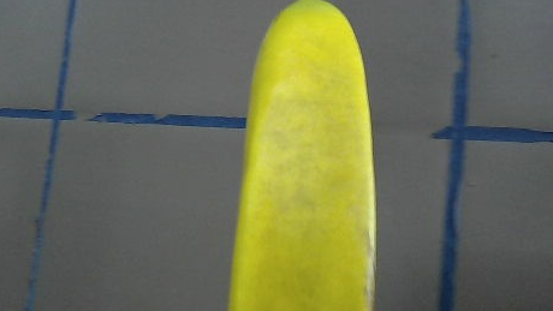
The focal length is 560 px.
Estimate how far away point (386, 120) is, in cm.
43.1
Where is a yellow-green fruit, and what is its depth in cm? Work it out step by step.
Position in the image: (302, 274)
Endpoints: (240, 217), (374, 223)
Apparent span = √((374 - 240)² + (223 - 217)²) = 134 px
Actual span ≈ 3.4 cm
Depth = focal length · actual span / apparent span = 560 · 3.4 / 134 = 14.2 cm
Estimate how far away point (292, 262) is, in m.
0.134
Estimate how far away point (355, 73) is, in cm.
15.6
